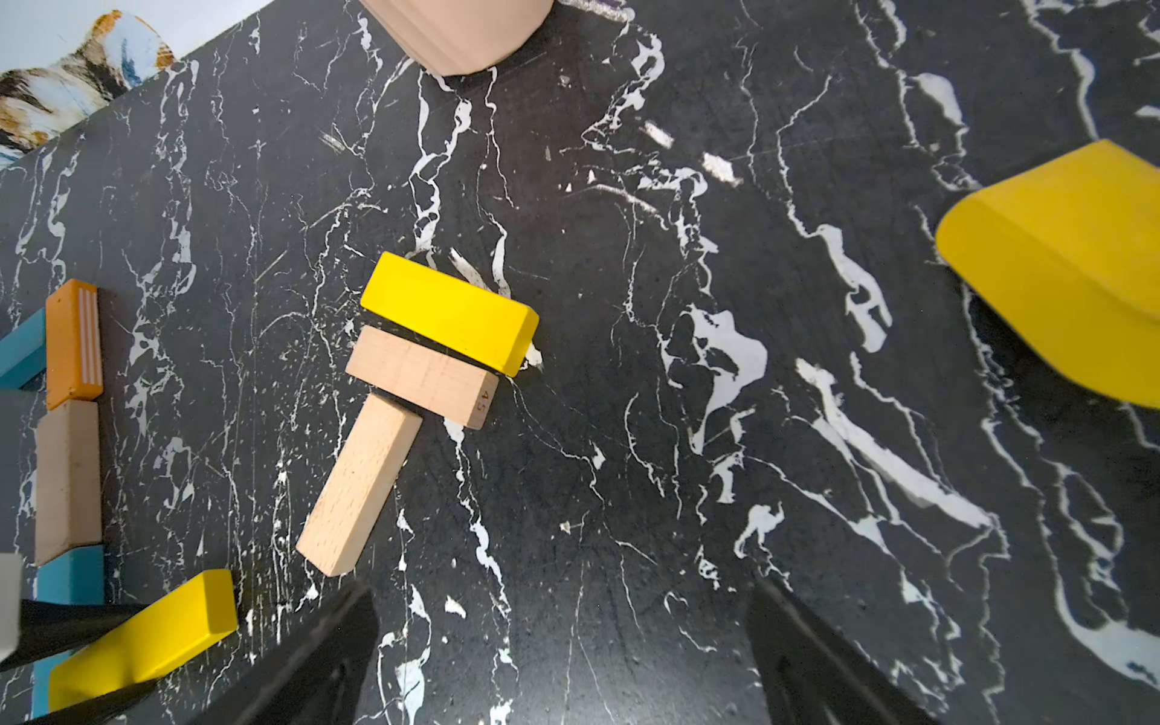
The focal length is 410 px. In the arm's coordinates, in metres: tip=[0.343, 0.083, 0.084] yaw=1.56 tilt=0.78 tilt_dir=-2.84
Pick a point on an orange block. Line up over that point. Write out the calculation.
Orange block: at (82, 360)
Spot straight below the gripper: (617, 552)
Gap right in the image ~ -0.354 m
Gap up in the image ~ 0.095 m
Image right, in the arm's axes = (cos(yaw), sin(yaw)) = (cos(1.56), sin(1.56)) = (0.011, 1.000)
Image up, in the arm's axes = (-sin(yaw), cos(yaw)) = (-1.000, 0.011)
Move = gap right * image right + gap up * image up = -0.354 * (0.011, 1.000) + 0.095 * (-1.000, 0.011) = (-0.099, -0.353) m
Target = tip + move = (0.343, 0.083) + (-0.099, -0.353) = (0.244, -0.270) m
Length of the move = sqrt((-0.099)**2 + (-0.353)**2) = 0.367 m
Lined up before the move (within 0.02 m)? 0.367 >= 0.02, so no
